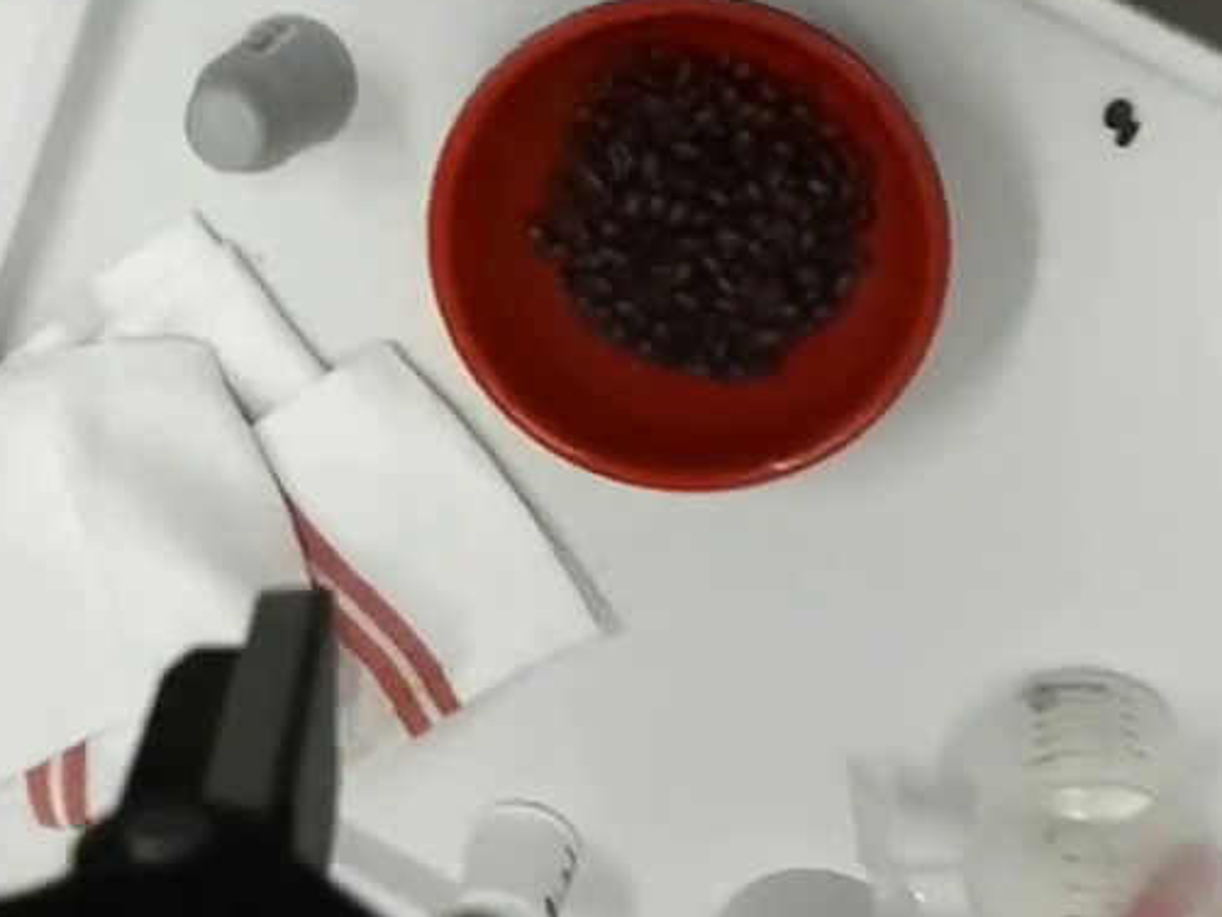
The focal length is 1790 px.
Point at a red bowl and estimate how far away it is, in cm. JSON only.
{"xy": [676, 432], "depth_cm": 60.5}
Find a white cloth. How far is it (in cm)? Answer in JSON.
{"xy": [154, 474], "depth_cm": 64.8}
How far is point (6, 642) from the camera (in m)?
0.691
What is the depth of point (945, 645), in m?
0.655
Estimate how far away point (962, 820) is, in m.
0.685
